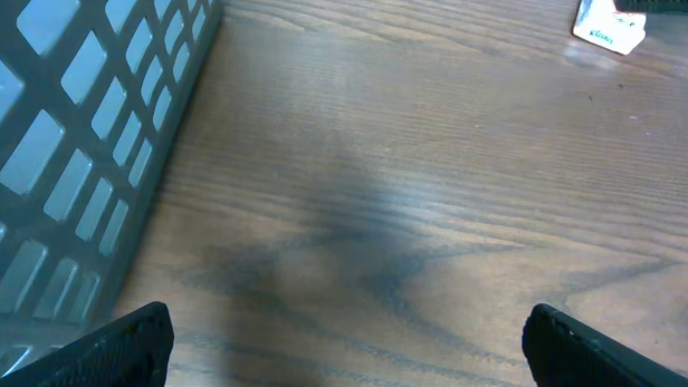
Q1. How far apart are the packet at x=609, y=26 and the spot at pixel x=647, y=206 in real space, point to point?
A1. 18.0 cm

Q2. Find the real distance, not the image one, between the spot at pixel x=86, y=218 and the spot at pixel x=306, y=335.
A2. 12.5 cm

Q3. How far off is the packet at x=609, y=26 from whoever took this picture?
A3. 33.5 cm

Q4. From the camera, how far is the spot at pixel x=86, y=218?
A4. 15.8 cm

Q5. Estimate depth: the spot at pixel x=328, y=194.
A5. 24.4 cm

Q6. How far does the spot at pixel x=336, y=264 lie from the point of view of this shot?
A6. 22.4 cm

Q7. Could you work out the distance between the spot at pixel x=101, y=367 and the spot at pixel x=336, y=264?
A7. 16.0 cm

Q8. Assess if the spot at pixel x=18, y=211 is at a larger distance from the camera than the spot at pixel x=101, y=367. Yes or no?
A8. Yes

